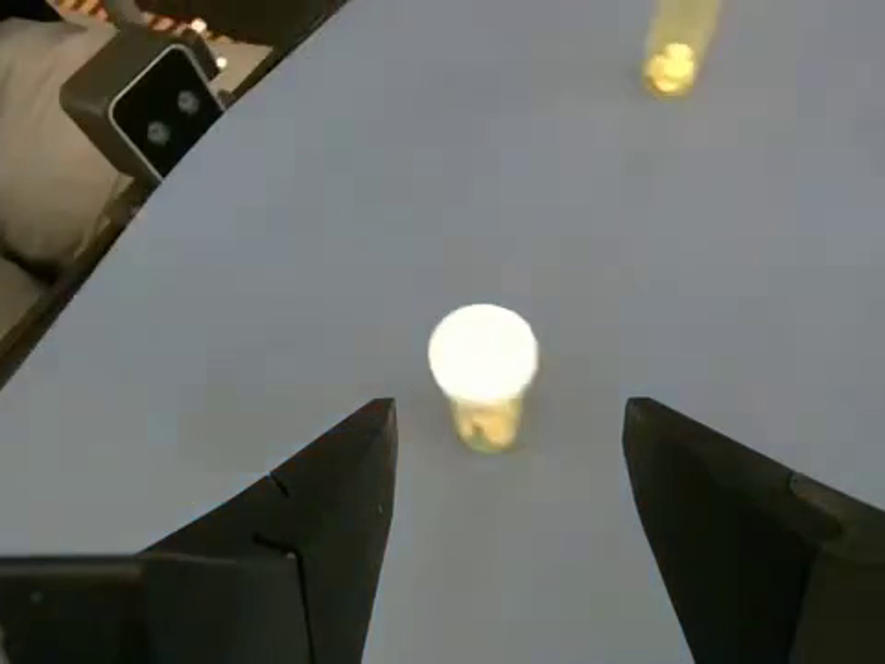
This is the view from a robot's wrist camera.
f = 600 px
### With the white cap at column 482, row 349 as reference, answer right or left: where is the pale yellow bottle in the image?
right

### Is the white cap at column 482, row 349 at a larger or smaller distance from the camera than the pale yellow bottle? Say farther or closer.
closer

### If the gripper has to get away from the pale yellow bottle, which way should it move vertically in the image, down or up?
down

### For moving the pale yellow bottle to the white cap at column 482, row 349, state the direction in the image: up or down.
down

